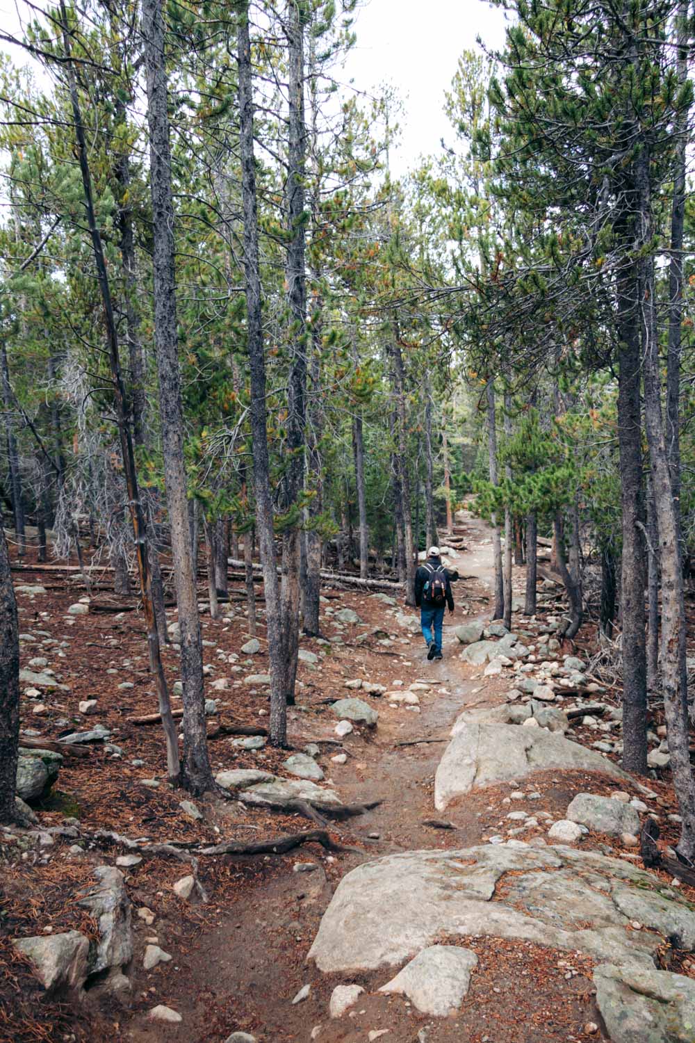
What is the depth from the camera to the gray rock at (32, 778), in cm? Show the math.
Edges: (32, 756), (32, 800)
Physical size parallel to the image plane ≈ 38.2 cm
Apparent size = 800 - 756 = 44 px
Focal length ≈ 640 px
Distance from the camera = focal length × physical size / apparent size = 640 × 38.2 / 44 = 555.6 cm
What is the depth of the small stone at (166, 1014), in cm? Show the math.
Edges: (148, 1013), (182, 1019)
Physical size parallel to the image plane ≈ 21.7 cm
Apparent size = √((182 - 148)² + (1019 - 1013)²) = 35 px
Distance from the camera = focal length × physical size / apparent size = 640 × 21.7 / 35 = 396.8 cm
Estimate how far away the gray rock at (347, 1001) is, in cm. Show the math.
Edges: (330, 1016), (362, 987)
Physical size parallel to the image plane ≈ 27.4 cm
Apparent size = √((362 - 330)² + (1016 - 987)²) = 43 px
Distance from the camera = focal length × physical size / apparent size = 640 × 27.4 / 43 = 407.8 cm
